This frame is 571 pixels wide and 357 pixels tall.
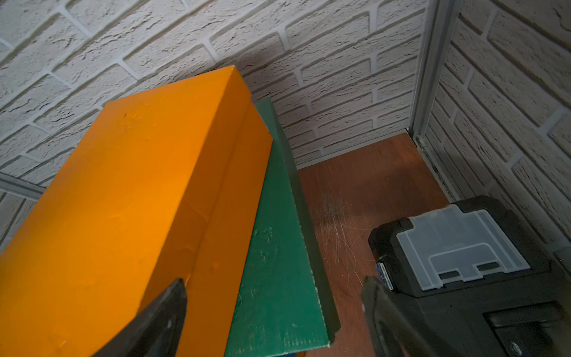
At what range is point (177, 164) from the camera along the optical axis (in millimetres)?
174

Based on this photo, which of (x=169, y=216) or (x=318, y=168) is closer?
(x=169, y=216)

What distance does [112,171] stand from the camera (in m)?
0.209

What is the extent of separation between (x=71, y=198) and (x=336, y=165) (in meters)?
0.593

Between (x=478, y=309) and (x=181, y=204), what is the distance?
1.259 ft

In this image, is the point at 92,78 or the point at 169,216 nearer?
the point at 169,216

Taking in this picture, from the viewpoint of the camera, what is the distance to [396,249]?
329mm

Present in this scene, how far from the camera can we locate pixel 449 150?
49.0cm

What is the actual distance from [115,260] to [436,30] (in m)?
0.567

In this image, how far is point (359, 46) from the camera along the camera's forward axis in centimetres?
41.4

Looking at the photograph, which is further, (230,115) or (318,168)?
(318,168)

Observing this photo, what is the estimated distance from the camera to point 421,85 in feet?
1.562

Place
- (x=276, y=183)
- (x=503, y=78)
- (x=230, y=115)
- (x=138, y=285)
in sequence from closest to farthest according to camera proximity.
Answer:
(x=138, y=285)
(x=230, y=115)
(x=276, y=183)
(x=503, y=78)

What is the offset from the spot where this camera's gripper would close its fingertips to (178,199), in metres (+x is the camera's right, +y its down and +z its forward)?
(-0.077, -0.034, 0.060)

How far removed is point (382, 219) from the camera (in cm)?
51.9

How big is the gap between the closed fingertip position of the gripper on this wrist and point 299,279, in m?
0.116

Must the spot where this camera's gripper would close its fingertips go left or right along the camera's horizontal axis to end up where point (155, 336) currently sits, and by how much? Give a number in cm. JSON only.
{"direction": "left", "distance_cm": 4.5}

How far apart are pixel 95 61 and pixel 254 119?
1.124 feet

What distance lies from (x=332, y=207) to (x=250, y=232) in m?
0.394

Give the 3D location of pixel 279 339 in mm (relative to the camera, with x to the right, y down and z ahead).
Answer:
(1, 140, 184)

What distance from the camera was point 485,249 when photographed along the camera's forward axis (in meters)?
0.286

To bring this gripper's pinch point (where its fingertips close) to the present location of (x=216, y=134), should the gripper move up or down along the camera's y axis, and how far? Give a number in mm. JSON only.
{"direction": "up", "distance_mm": 88}

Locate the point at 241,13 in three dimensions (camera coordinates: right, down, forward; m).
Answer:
(-0.062, -0.259, 0.341)

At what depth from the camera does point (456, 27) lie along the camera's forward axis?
35.2 cm

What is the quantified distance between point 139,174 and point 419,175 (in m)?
0.609

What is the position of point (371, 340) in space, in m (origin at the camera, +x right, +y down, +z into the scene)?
(0.041, 0.066, 0.087)

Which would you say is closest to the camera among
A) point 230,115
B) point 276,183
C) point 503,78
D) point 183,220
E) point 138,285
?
point 138,285
